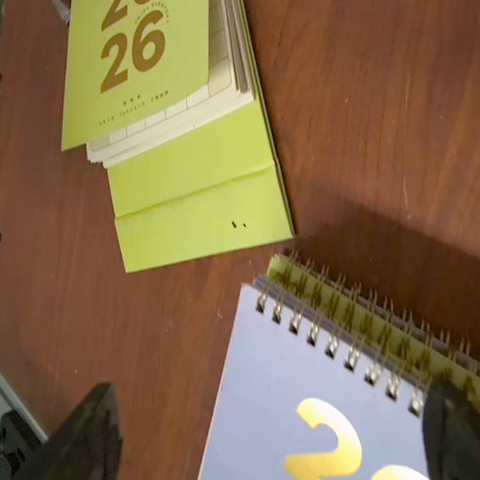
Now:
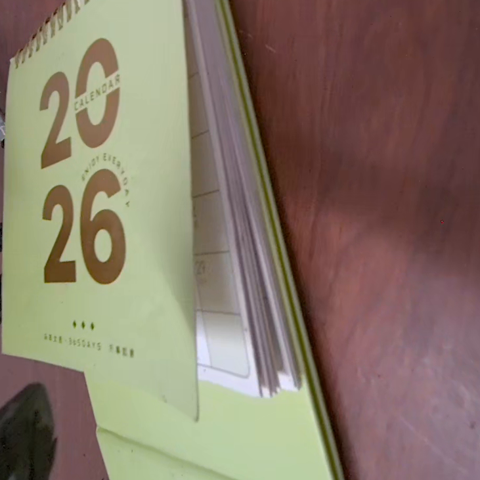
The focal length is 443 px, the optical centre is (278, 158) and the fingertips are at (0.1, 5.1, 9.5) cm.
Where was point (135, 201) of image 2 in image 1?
[173, 18]
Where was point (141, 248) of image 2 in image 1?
[176, 39]
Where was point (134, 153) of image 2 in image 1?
out of view
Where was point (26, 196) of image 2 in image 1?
[88, 50]
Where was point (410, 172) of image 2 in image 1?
out of view
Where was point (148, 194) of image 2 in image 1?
[182, 11]
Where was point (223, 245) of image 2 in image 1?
[222, 26]
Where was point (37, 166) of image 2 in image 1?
[98, 30]
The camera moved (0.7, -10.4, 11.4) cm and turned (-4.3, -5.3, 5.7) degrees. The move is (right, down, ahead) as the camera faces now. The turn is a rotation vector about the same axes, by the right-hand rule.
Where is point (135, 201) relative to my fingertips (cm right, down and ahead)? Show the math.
Same point in image 1: (173, 18)
Lens distortion: small, but non-square pixels can throw off triangulation
Depth: about 14.2 cm
Right of the camera = (x - centre x) * depth / focal length = (135 - 278) * 14.2 / 443 = -4.6 cm
Down from the camera = (y - centre y) * depth / focal length = (201 - 158) * 14.2 / 443 = 1.4 cm
From the fingertips = (right, down, depth) - fingertips = (-4.6, 1.4, 14.2) - (0.1, 5.1, 9.5) = (-4.7, -3.7, 4.7) cm
Between the fingers? no
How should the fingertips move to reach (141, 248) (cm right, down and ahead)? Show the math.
Same point in image 1: (176, 39)
Lens distortion: small, but non-square pixels can throw off triangulation
Depth: about 13.9 cm
Right of the camera = (x - centre x) * depth / focal length = (141 - 278) * 13.9 / 443 = -4.3 cm
Down from the camera = (y - centre y) * depth / focal length = (248 - 158) * 13.9 / 443 = 2.8 cm
From the fingertips = (right, down, depth) - fingertips = (-4.3, 2.8, 13.9) - (0.1, 5.1, 9.5) = (-4.4, -2.3, 4.4) cm
Between the fingers? no
